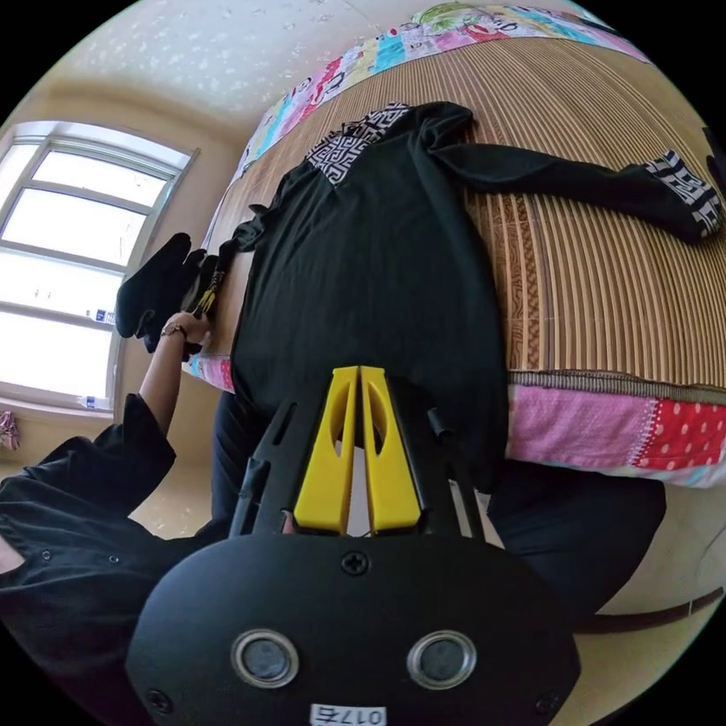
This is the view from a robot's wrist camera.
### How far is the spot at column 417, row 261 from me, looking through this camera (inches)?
8.4 in

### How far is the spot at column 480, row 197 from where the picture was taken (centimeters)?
19.3 cm

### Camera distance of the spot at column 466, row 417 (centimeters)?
17.4 cm

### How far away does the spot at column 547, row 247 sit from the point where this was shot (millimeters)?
152 mm

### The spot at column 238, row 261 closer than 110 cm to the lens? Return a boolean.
true

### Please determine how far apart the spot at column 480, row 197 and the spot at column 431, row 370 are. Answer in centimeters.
18.0 cm

